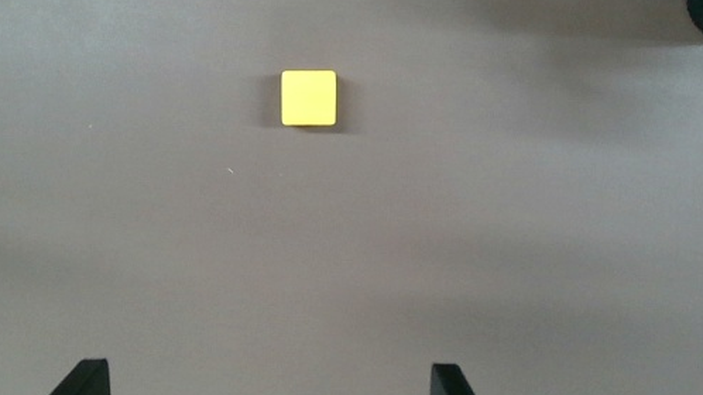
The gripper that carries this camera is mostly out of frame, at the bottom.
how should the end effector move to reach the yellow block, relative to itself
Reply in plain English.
0.013 m right, 0.100 m up and 0.355 m forward in the gripper frame.
